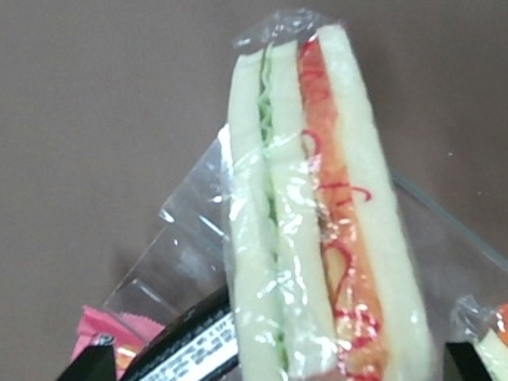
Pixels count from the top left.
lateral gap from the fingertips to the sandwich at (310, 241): 0.7 centimeters right
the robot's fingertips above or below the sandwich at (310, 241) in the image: below
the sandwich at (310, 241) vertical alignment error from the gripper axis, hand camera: 2.7 centimeters up
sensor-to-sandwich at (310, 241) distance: 16.3 centimeters
